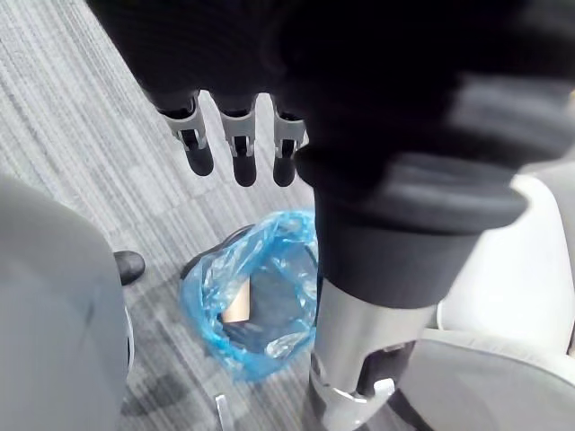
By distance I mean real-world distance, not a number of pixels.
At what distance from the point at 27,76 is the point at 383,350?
2.347 feet

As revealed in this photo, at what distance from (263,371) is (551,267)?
2.849 ft

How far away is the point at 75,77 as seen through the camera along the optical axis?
20.44 inches

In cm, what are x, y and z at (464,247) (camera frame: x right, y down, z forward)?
(3.5, 0.5, 5.5)

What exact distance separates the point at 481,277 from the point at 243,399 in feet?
1.943

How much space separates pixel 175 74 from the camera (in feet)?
0.217

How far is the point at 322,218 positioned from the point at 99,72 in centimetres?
69.1

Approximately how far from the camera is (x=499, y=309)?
21.38 inches

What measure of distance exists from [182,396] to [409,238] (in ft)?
2.206

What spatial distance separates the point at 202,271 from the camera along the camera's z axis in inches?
14.48

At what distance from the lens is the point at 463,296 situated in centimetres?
55.3

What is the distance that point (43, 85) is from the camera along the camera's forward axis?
0.492 m

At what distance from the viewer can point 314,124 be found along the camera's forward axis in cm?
5.7

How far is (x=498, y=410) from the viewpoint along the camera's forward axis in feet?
1.788

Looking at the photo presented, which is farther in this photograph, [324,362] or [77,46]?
[77,46]

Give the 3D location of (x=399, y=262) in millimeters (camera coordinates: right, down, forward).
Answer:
(22, 8, 56)

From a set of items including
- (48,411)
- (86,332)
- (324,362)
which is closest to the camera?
(324,362)

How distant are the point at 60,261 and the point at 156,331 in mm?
422

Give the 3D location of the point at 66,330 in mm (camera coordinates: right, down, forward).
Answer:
(-145, 69, 172)

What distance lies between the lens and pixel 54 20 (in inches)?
20.04

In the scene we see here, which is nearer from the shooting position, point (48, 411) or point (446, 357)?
point (48, 411)

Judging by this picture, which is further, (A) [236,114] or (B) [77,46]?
(B) [77,46]

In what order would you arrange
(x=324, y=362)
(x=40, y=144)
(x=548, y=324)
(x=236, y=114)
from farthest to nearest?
(x=548, y=324)
(x=40, y=144)
(x=236, y=114)
(x=324, y=362)
